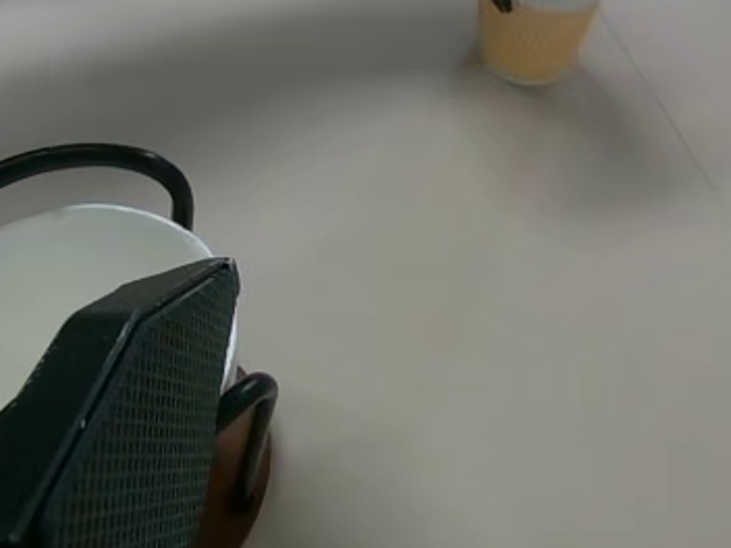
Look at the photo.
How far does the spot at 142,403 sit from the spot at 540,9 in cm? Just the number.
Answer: 34.6
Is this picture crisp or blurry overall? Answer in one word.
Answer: Blurry
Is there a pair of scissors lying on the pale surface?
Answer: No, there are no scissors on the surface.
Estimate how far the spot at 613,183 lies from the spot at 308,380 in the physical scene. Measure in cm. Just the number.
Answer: 19.3
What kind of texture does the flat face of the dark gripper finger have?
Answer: A fine grid of small bumps
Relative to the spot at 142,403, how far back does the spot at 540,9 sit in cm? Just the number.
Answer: 30.1
